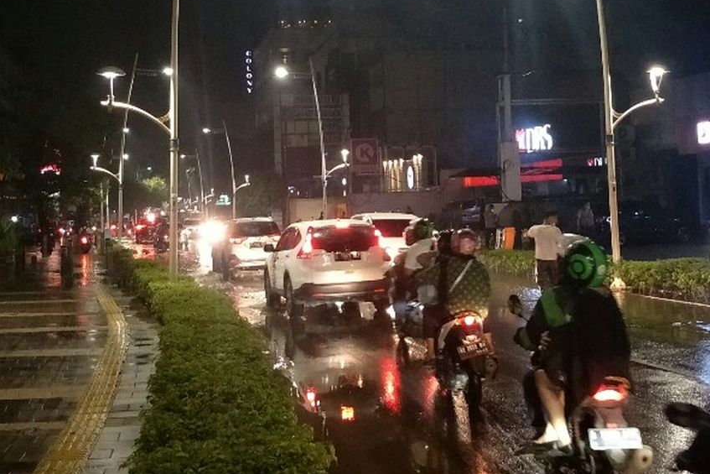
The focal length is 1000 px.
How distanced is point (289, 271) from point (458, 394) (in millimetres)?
7612

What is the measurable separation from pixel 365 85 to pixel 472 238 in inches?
2299

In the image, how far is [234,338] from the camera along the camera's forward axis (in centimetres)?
977

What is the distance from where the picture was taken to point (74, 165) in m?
39.0

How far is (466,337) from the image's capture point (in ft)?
30.4

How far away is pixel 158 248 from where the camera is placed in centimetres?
4765

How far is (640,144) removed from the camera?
159ft

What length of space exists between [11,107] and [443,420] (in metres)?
28.3

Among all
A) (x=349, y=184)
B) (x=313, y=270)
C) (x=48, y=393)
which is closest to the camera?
(x=48, y=393)

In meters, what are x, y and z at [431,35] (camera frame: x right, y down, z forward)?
(5.37, -14.17, 69.93)

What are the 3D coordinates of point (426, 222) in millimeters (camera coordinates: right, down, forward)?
(1037, -208, 14526)

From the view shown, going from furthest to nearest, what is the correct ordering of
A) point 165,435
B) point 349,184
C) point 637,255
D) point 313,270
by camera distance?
point 349,184
point 637,255
point 313,270
point 165,435

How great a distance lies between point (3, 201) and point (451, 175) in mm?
22927

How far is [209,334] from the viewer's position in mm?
10027

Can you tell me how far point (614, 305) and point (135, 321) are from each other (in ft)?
41.1

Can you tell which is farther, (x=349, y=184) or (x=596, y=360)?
(x=349, y=184)

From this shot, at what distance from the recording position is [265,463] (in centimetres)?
505

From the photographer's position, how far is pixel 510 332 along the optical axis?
51.2 feet

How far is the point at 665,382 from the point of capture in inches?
424

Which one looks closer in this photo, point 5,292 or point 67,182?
point 5,292

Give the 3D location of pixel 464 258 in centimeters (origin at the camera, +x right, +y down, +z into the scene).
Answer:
(106, 21, 963)

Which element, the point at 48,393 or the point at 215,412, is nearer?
the point at 215,412

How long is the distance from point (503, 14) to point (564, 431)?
46.1 meters
